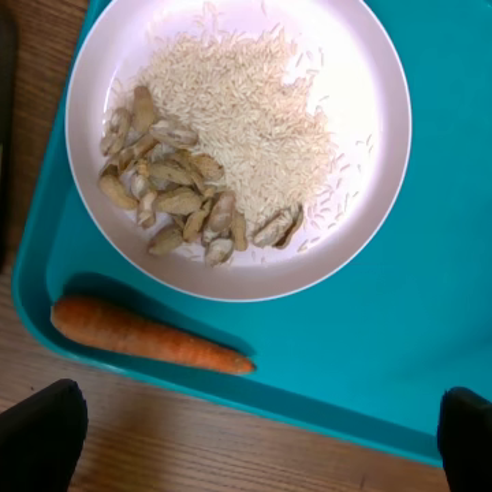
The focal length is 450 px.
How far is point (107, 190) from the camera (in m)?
0.249
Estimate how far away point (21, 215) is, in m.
0.262
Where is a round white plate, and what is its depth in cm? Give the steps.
Location: (336, 33)
Opposite edges: (69, 150), (407, 150)
Size in the image = 407 - 69 = 338 px
Real size ~ 18.6 cm
Distance = focal length * real size / size in the image = 450 * 18.6 / 338 = 24.8 cm
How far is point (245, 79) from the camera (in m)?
0.241
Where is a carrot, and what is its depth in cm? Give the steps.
Location: (93, 323)
Opposite edges: (52, 309), (245, 373)
Size in the image = sqrt((245 - 52)**2 + (373 - 309)**2) = 203 px
Real size ~ 12.4 cm
Distance = focal length * real size / size in the image = 450 * 12.4 / 203 = 27.5 cm
